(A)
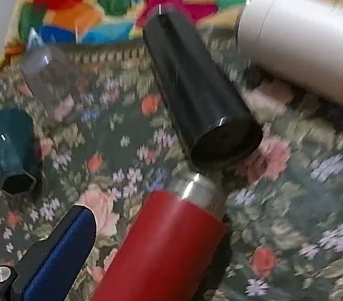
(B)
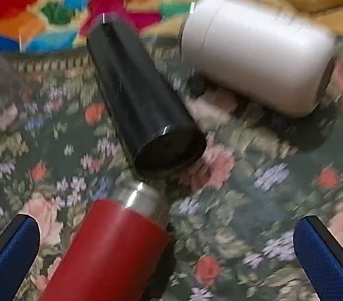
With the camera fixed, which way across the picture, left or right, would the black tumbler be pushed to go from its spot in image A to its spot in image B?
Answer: Left
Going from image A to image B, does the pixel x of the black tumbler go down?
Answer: Yes
